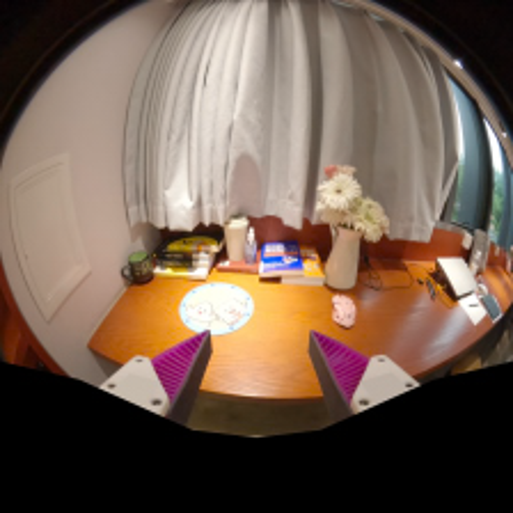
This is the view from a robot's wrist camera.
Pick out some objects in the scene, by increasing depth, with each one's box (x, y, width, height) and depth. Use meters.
- white flower: [318, 174, 44, 37]; 0.484 m
- white flower: [353, 197, 36, 46]; 0.484 m
- pink scrunchie: [332, 295, 23, 32]; 0.512 m
- white flower: [318, 208, 30, 19]; 0.530 m
- round white placemat: [179, 282, 75, 52]; 0.563 m
- white vase: [325, 227, 37, 64]; 0.605 m
- dark green mug: [121, 252, 32, 32]; 0.607 m
- black cable: [357, 254, 58, 37]; 0.660 m
- white cup: [224, 215, 26, 46]; 0.668 m
- clear plastic bottle: [245, 227, 11, 36]; 0.684 m
- yellow book: [153, 266, 58, 13]; 0.687 m
- yellow book: [282, 245, 43, 41]; 0.701 m
- blue book: [259, 240, 46, 37]; 0.702 m
- yellow book: [165, 236, 55, 18]; 0.724 m

